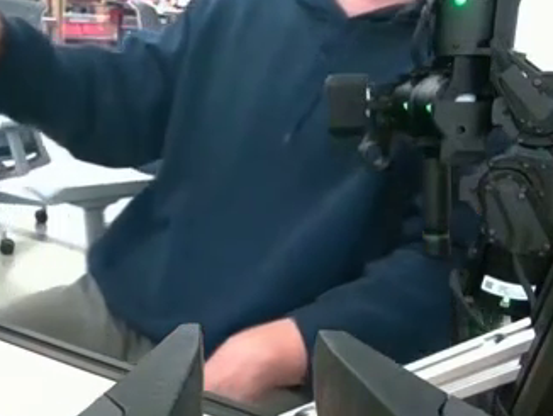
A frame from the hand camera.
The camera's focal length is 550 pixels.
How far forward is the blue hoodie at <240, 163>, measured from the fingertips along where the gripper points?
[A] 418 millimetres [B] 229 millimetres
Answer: A
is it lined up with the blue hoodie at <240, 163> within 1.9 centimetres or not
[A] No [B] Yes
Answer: A
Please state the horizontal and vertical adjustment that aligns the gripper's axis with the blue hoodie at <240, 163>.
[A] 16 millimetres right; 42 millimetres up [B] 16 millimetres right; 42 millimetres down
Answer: B
